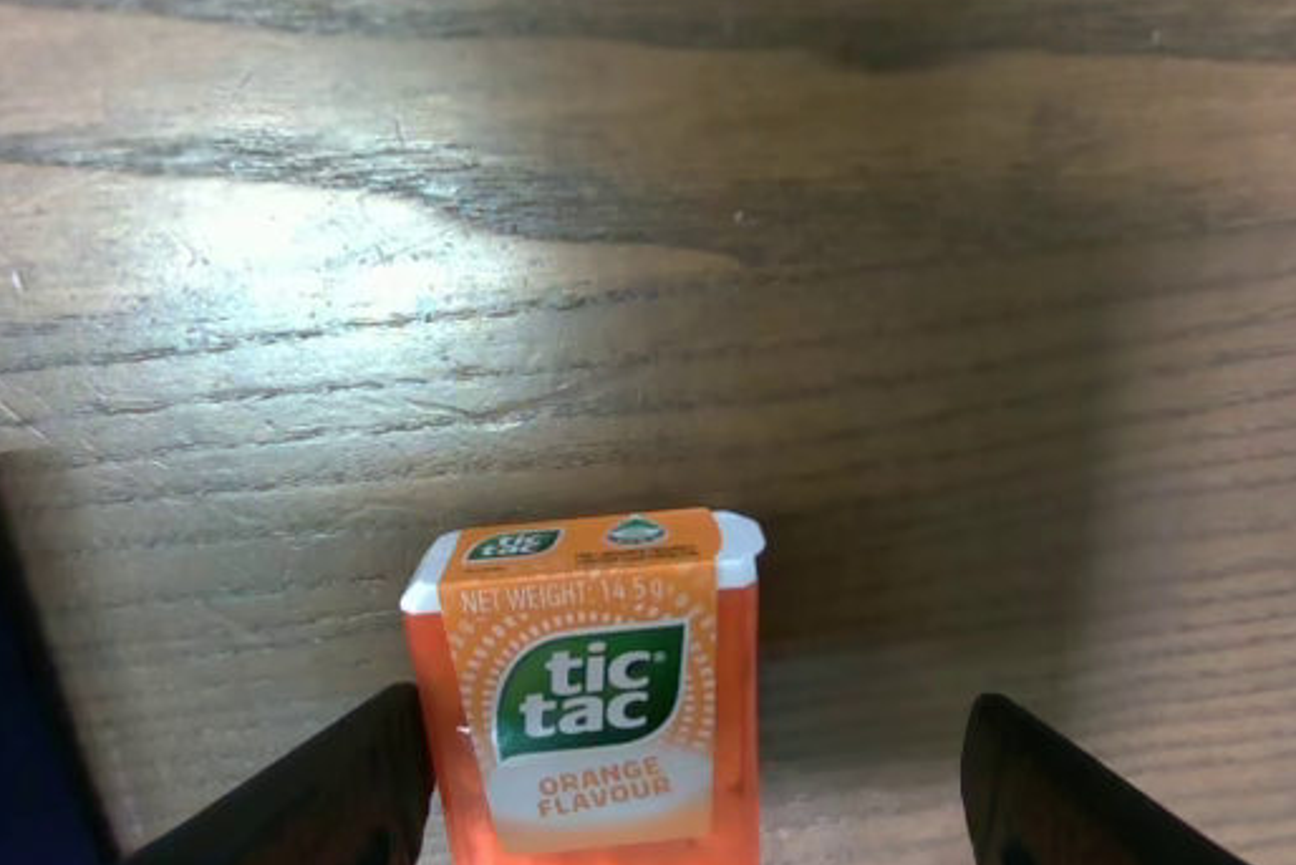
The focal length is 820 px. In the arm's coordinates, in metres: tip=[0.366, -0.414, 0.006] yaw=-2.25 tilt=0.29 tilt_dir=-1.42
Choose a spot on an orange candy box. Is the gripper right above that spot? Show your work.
Orange candy box: at (593, 719)
Spot straight below the gripper: (682, 743)
Offset right in the picture ≈ -0.010 m
Offset up in the picture ≈ 0.010 m
Picture right, in the arm's axes = (cos(yaw), sin(yaw)) = (cos(-2.25), sin(-2.25)) = (-0.628, -0.778)
Picture up, in the arm's axes = (-sin(yaw), cos(yaw)) = (0.778, -0.628)
Move = offset right · picture right + offset up · picture up = -0.010 · (-0.628, -0.778) + 0.010 · (0.778, -0.628) = (0.014, 0.002) m
New position = tip + move = (0.366, -0.414) + (0.014, 0.002) = (0.380, -0.412) m
Distance to move = √(0.014² + 0.002²) = 0.014 m
Lined up (within 0.02 m)? 0.014 < 0.02, so yes
